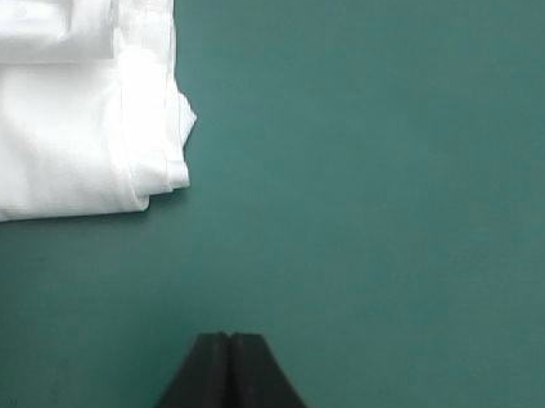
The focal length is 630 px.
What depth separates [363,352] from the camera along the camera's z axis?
0.354 m

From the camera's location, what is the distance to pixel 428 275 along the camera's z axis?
0.368 metres

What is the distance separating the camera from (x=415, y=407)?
35.3cm

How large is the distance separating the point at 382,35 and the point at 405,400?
0.700 feet

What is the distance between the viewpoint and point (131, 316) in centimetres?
33.7

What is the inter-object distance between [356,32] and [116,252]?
0.194 m

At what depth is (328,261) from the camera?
0.360 meters

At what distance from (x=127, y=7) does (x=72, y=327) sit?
187 mm

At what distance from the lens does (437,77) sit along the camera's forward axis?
393mm

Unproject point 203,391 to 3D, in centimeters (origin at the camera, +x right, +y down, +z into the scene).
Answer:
(-1.0, 2.8, 9.3)

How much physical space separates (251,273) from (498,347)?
14.3 centimetres

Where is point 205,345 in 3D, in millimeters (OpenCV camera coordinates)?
(-12, 25, 112)

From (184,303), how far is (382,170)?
5.44 inches

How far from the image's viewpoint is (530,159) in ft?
1.288

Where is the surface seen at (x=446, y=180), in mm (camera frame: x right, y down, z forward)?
(101, -14, 382)

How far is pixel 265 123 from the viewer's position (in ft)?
1.217

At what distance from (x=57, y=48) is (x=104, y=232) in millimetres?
101

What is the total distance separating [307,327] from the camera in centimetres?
35.2
